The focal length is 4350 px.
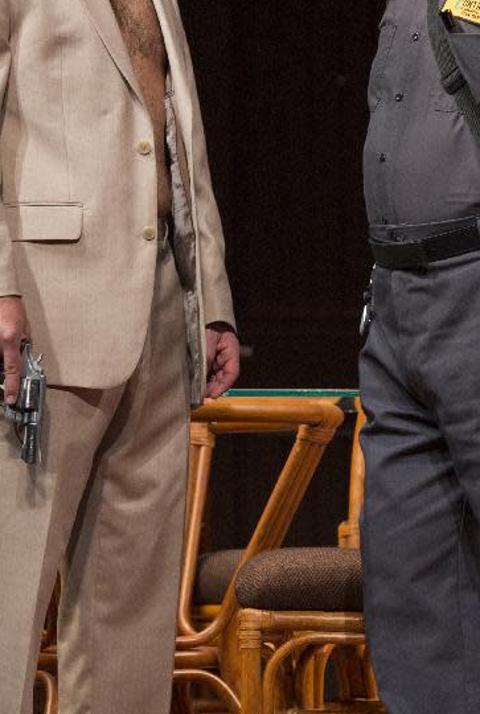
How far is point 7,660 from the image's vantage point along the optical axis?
5.46 meters

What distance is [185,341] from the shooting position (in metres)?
5.93

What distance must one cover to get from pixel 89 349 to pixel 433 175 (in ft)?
1.90

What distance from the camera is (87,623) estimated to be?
5.71 meters

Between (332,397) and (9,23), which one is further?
(332,397)

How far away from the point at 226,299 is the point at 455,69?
0.50 meters

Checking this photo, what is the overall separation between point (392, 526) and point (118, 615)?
0.44 m

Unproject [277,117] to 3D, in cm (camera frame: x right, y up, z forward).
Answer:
(10, 67, 1221)

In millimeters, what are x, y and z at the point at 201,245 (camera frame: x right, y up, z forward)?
(-53, 154, 5988)

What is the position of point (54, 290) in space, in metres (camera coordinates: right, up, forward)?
(-0.24, 0.09, 5.61)

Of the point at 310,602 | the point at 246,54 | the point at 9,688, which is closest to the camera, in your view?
the point at 9,688

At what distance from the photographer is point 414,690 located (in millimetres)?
5929

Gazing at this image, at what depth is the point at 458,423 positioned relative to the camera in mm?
5792

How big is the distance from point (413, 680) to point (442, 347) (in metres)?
0.47

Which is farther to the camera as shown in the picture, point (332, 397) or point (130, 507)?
point (332, 397)

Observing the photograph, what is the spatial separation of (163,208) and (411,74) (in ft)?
1.34

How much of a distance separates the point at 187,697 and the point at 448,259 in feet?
5.80

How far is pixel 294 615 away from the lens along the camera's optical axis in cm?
656

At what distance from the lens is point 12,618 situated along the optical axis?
215 inches

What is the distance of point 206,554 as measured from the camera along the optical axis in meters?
7.82

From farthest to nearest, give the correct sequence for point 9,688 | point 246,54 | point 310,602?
point 246,54 → point 310,602 → point 9,688

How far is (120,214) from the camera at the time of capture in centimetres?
568
